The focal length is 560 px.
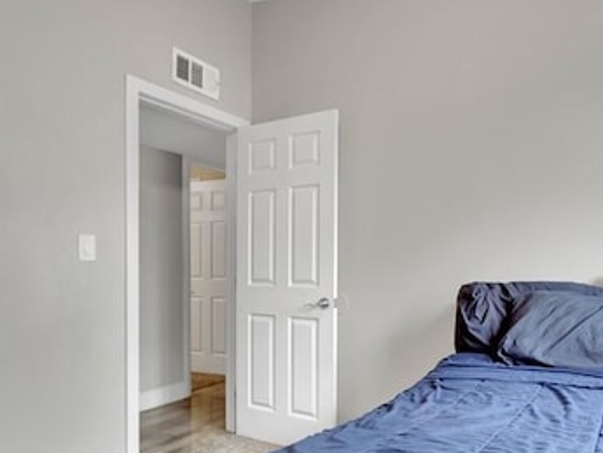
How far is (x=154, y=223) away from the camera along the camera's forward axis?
4.55 meters

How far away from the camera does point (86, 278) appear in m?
2.57

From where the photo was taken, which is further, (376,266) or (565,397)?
(376,266)

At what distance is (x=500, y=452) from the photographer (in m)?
1.05

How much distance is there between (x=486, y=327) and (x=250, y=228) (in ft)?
5.32

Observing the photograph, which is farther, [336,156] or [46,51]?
[336,156]

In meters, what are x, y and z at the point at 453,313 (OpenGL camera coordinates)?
(0.83, -0.48, -2.96)

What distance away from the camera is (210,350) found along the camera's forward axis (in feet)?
18.6

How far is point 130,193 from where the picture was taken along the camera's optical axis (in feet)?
9.12

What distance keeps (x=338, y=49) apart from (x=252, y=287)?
4.98 feet

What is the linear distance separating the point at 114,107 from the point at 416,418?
6.86ft

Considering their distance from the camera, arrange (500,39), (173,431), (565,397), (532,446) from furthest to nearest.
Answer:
(173,431) → (500,39) → (565,397) → (532,446)

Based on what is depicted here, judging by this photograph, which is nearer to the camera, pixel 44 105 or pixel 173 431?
pixel 44 105

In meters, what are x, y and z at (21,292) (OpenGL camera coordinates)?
(-1.10, -0.27, -2.31)

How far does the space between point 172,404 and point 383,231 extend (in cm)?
229

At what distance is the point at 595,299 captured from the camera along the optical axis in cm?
214

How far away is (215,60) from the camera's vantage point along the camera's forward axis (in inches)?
134

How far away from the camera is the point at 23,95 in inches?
93.7

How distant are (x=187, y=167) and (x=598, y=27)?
3220 mm

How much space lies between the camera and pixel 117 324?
270 centimetres

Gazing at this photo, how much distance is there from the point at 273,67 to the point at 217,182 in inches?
89.4

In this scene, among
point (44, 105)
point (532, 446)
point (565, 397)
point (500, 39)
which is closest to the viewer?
point (532, 446)

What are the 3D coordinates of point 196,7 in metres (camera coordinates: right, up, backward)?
(-0.57, 1.20, -3.28)
